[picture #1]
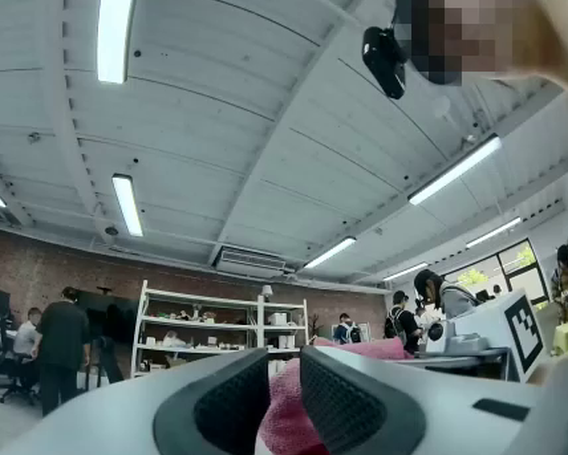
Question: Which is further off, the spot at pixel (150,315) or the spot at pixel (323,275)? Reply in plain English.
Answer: Of the pair the spot at pixel (150,315) and the spot at pixel (323,275), the one farther out is the spot at pixel (323,275).

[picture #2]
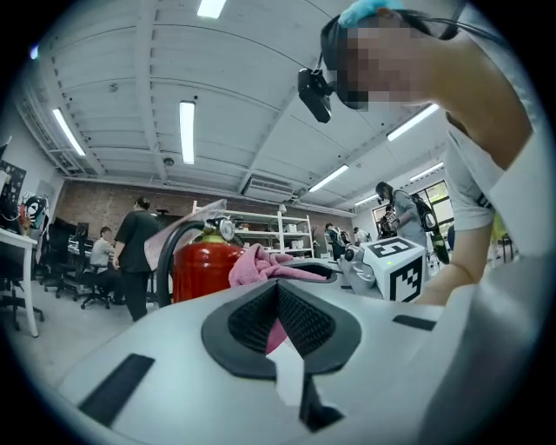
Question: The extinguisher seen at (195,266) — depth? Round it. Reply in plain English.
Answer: The distance between the lens and the extinguisher seen at (195,266) is 16 centimeters.

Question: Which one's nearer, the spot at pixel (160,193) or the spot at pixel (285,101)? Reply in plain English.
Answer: Between the spot at pixel (160,193) and the spot at pixel (285,101), the one that comes first in depth is the spot at pixel (285,101).

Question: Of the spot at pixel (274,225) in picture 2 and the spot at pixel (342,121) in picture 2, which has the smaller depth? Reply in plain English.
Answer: Comparing how far the spot at pixel (274,225) in picture 2 and the spot at pixel (342,121) in picture 2 are from the camera, the nearer is the spot at pixel (342,121) in picture 2.

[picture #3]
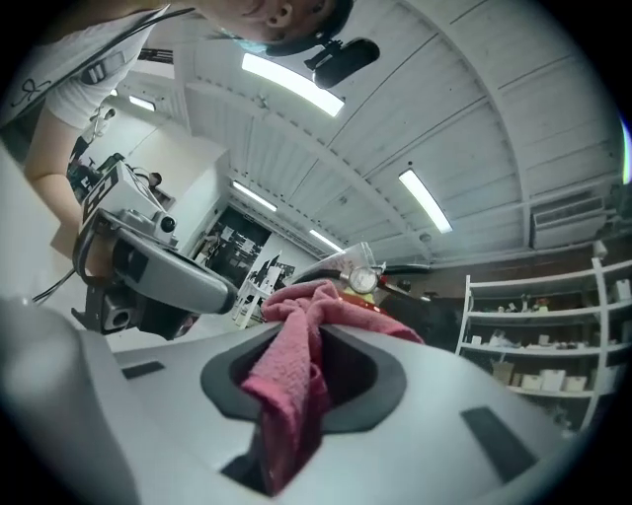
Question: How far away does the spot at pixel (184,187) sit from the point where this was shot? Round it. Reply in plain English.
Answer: The distance from the camera to the spot at pixel (184,187) comes out to 219 centimeters.

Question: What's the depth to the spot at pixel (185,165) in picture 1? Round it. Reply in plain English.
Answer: Along the camera's viewing axis, the spot at pixel (185,165) in picture 1 is 217 centimeters out.

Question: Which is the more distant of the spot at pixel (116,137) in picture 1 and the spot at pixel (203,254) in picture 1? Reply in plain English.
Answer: Ranking the spot at pixel (116,137) in picture 1 and the spot at pixel (203,254) in picture 1 by depth, the farther comes out as the spot at pixel (203,254) in picture 1.

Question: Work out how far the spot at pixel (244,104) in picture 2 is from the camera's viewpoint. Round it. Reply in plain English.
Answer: The depth at the spot at pixel (244,104) in picture 2 is 157 centimeters.

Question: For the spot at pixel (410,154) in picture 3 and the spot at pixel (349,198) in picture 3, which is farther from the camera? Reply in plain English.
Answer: Between the spot at pixel (410,154) in picture 3 and the spot at pixel (349,198) in picture 3, the more distant from the lens is the spot at pixel (349,198) in picture 3.

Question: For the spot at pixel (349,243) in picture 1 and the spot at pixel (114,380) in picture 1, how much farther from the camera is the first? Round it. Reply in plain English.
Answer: The distance from the camera to the spot at pixel (349,243) in picture 1 exceeds that to the spot at pixel (114,380) in picture 1 by 160 centimeters.

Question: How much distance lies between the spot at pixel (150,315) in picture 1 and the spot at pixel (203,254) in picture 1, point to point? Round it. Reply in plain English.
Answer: The distance separating the spot at pixel (150,315) in picture 1 and the spot at pixel (203,254) in picture 1 is roughly 165 centimeters.

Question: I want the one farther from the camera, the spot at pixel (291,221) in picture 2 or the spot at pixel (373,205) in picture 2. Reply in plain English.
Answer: When the spot at pixel (291,221) in picture 2 and the spot at pixel (373,205) in picture 2 are compared by camera distance, the farther is the spot at pixel (373,205) in picture 2.

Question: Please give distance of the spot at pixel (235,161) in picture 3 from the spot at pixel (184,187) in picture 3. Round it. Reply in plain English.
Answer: The Euclidean distance from the spot at pixel (235,161) in picture 3 to the spot at pixel (184,187) in picture 3 measures 141 centimeters.

